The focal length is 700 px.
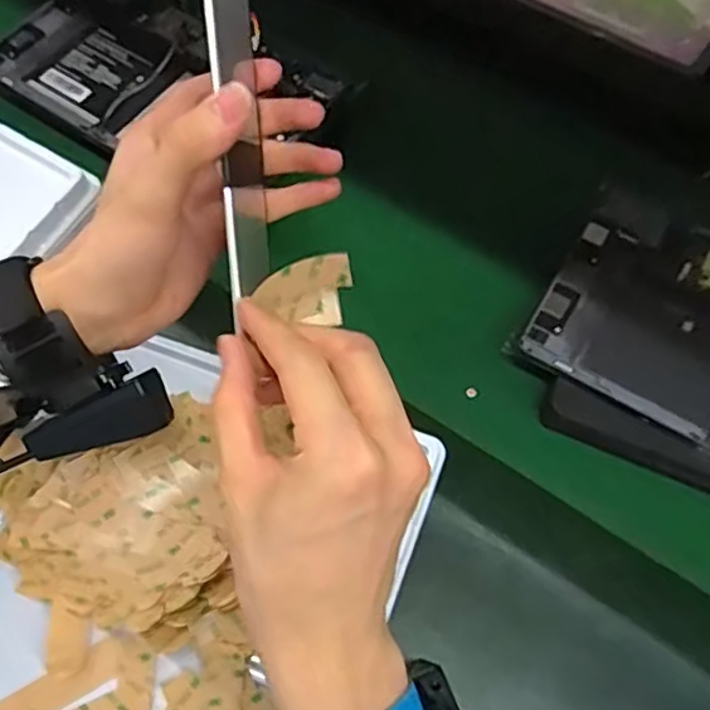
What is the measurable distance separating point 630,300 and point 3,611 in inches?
17.37

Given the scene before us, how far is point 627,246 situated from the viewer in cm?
50.2

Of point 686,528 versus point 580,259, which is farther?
point 580,259

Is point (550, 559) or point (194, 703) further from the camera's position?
point (550, 559)

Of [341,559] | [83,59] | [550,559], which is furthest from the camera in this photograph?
[83,59]

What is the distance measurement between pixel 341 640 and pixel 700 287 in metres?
0.37

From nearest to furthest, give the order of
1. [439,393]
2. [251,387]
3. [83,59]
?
[251,387] → [439,393] → [83,59]

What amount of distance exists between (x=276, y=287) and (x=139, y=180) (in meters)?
0.07

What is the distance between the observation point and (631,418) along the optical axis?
1.452 feet

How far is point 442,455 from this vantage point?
434 millimetres

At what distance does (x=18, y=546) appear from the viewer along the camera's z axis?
0.38m

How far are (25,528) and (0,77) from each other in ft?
1.21

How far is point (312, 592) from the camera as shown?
248 millimetres

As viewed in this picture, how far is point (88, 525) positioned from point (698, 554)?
350mm

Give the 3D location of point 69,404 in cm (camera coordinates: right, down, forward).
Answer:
(-14.0, 2.5, 33.6)

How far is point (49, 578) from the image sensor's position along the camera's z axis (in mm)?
379

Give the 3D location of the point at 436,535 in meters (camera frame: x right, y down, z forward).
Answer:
(0.047, 0.107, 0.414)

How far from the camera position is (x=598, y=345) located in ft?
1.53

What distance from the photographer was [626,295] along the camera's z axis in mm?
486

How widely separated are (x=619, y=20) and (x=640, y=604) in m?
0.46

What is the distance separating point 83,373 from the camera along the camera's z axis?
0.33 meters

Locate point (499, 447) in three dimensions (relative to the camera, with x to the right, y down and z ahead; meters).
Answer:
(0.092, 0.060, 0.457)

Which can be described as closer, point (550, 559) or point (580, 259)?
point (550, 559)
